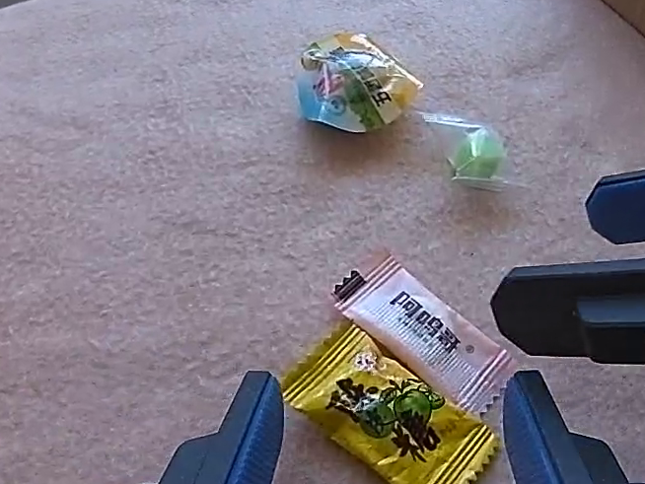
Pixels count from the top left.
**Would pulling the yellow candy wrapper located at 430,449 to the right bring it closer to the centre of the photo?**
No.

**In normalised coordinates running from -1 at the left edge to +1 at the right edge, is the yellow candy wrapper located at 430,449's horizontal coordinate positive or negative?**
Positive.

